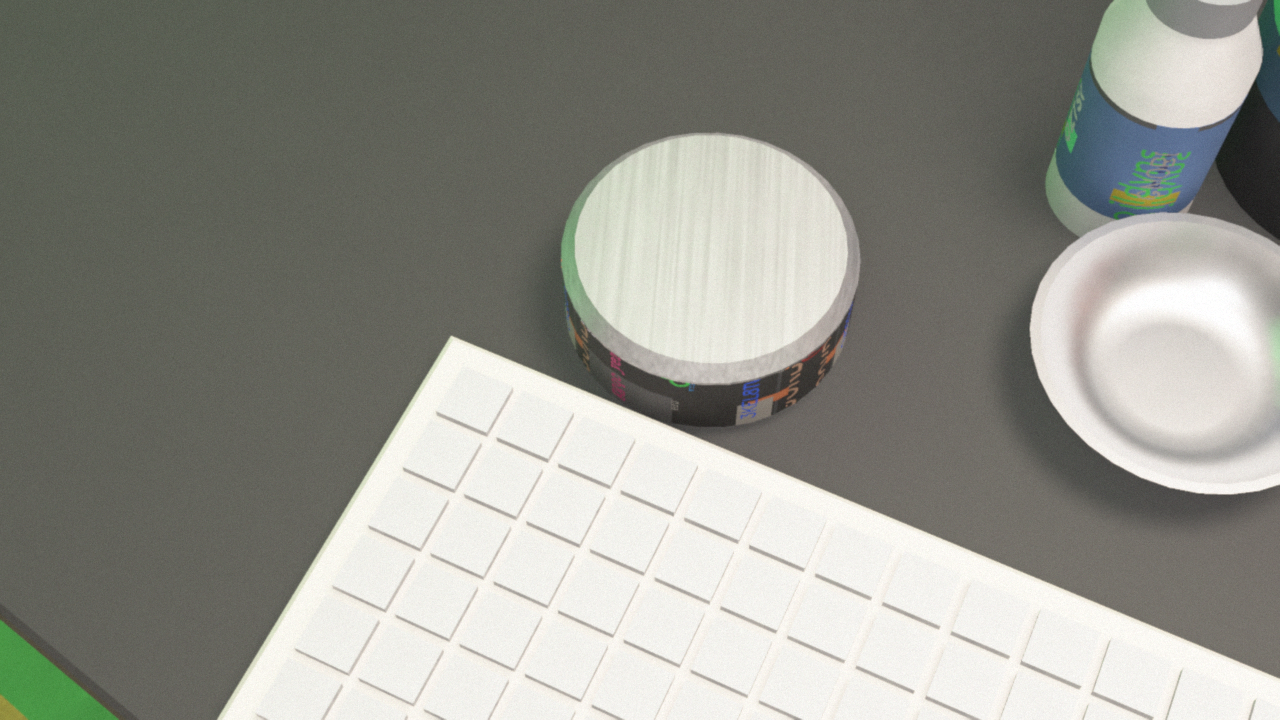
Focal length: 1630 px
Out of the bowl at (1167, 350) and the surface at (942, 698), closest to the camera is the surface at (942, 698).
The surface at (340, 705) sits 0.415 metres from the camera.
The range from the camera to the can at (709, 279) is 0.453 metres.
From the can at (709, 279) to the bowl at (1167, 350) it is 0.139 metres.
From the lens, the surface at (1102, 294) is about 0.482 metres away.
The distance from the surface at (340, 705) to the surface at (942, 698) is 0.153 metres.
